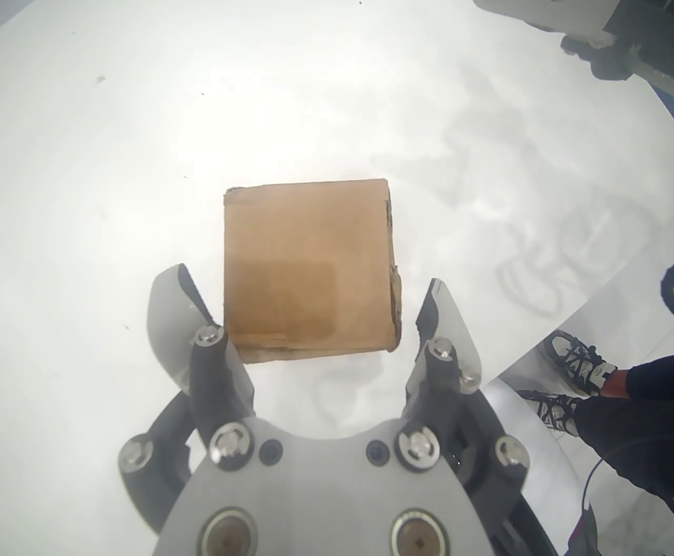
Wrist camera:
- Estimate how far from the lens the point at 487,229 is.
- 202 millimeters
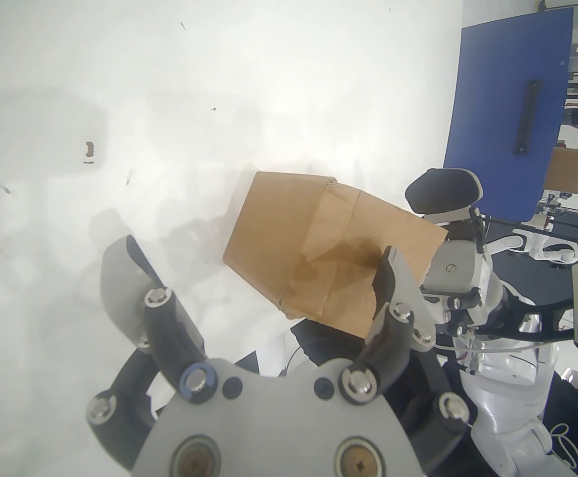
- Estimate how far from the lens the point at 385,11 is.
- 210 millimeters
